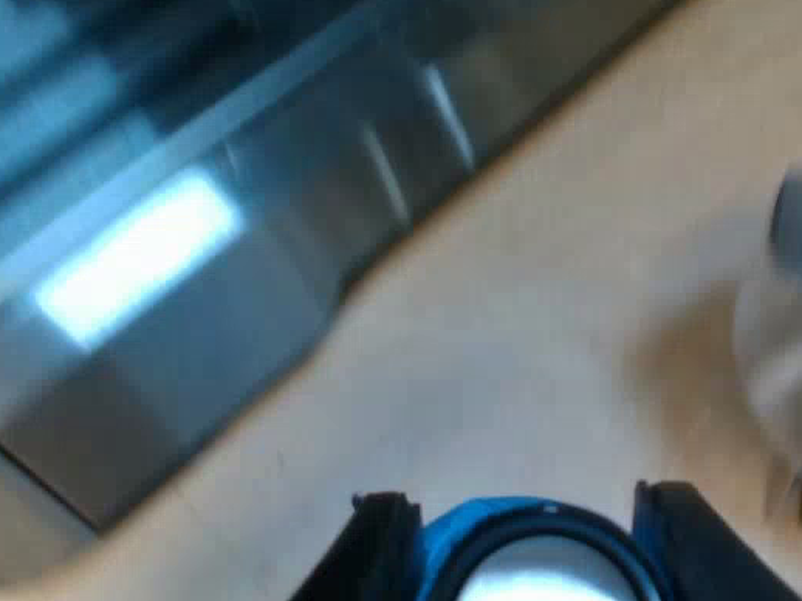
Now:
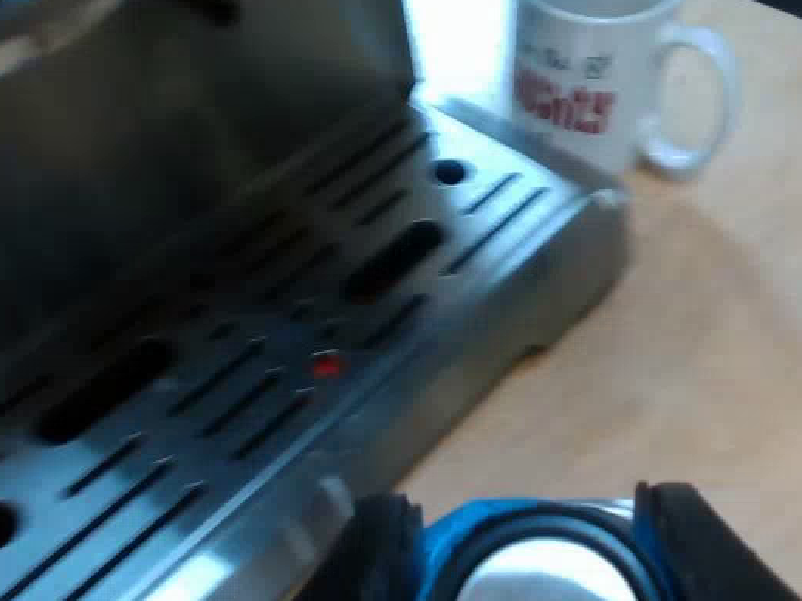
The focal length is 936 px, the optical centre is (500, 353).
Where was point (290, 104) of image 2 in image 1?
out of view
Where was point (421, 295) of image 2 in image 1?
out of view
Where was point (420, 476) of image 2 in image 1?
[588, 114]
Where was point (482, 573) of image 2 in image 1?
moved
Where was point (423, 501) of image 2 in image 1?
[591, 150]
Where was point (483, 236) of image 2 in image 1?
out of view
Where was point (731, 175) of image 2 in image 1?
out of view
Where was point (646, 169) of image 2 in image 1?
out of view
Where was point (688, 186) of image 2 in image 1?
out of view
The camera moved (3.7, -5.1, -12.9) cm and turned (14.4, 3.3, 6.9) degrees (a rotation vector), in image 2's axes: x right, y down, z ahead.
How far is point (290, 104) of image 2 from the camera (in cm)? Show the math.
Match in image 1: out of view, so can't triangulate
Depth by eye ≈ 39.9 cm
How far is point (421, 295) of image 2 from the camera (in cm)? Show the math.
Match in image 1: out of view, so can't triangulate
Depth by eye ≈ 36.8 cm
